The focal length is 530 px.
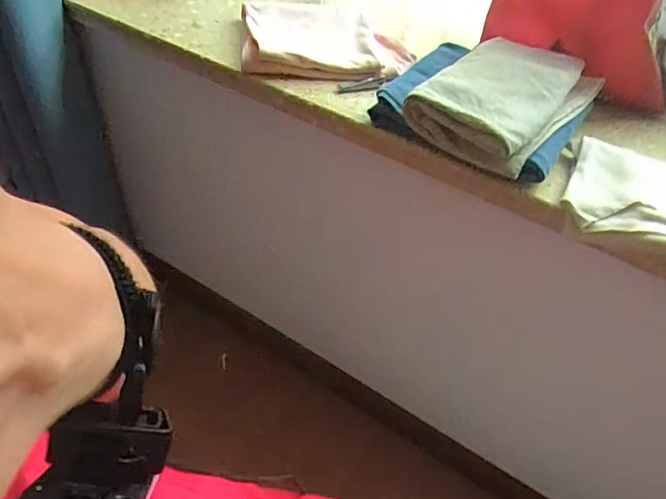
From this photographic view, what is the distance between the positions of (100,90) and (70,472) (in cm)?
94.9

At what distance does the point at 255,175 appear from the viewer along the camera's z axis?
93.3 cm

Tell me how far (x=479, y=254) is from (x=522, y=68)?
0.267 metres

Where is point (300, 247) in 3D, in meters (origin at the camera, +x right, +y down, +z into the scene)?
(-0.061, -0.004, 0.996)

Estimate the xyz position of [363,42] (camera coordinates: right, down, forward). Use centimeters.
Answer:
(5.0, -34.2, 86.9)

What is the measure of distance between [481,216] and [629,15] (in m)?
0.332

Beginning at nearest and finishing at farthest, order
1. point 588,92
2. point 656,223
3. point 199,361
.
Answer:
point 656,223
point 588,92
point 199,361

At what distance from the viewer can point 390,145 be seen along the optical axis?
0.719 metres

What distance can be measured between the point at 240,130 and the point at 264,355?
559mm

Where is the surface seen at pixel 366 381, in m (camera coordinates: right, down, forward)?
(0.072, 0.285, 1.136)

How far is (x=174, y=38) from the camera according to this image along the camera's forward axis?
84.1 centimetres

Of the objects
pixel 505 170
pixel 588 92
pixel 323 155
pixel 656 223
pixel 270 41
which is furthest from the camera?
pixel 270 41

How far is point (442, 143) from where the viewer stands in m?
0.658

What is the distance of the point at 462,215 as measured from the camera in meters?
0.740

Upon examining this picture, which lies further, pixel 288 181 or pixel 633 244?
pixel 288 181

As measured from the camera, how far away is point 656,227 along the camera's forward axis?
55.6cm

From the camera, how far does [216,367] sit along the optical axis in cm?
123.6

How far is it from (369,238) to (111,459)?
74.7 cm

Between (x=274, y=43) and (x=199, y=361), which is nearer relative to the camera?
(x=274, y=43)

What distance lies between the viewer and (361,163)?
2.557 feet

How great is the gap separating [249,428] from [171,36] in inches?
35.11

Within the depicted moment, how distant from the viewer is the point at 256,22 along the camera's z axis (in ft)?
2.857

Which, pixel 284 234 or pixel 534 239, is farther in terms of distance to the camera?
pixel 284 234
